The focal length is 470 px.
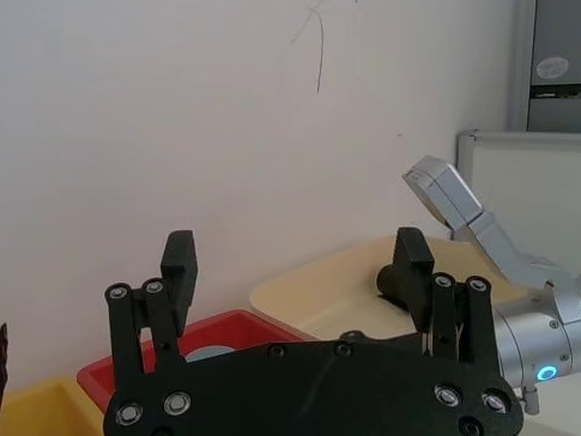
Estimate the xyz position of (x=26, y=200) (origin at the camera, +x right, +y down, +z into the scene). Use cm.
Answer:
(-23.3, -1.6, 41.5)

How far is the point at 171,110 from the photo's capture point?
49.8 cm

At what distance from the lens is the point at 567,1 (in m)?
0.988

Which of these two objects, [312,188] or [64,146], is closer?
[64,146]

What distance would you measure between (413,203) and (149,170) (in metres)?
0.539

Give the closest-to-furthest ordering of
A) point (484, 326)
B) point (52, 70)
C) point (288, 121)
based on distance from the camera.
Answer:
point (484, 326) < point (52, 70) < point (288, 121)

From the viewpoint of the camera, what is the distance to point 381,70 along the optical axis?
739 millimetres

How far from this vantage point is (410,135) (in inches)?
32.60

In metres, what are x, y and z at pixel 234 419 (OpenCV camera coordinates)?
(-0.012, 0.041, 0.098)

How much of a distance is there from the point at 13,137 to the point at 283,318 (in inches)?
13.85

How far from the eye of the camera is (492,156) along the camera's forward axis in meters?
0.924

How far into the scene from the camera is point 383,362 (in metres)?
0.111

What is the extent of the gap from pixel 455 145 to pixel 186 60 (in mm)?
634

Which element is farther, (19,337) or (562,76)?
(562,76)

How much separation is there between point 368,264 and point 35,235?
0.447m

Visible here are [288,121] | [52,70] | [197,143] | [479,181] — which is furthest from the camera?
[479,181]

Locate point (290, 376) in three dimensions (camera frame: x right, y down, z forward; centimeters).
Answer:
(0.0, 3.5, 10.7)

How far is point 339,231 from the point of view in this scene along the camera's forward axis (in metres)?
0.734

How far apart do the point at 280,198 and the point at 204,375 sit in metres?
0.527

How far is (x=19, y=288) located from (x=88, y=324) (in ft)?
0.256

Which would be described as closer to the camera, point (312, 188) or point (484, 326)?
point (484, 326)

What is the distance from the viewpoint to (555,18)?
1.008m

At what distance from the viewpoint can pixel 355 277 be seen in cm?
68.4
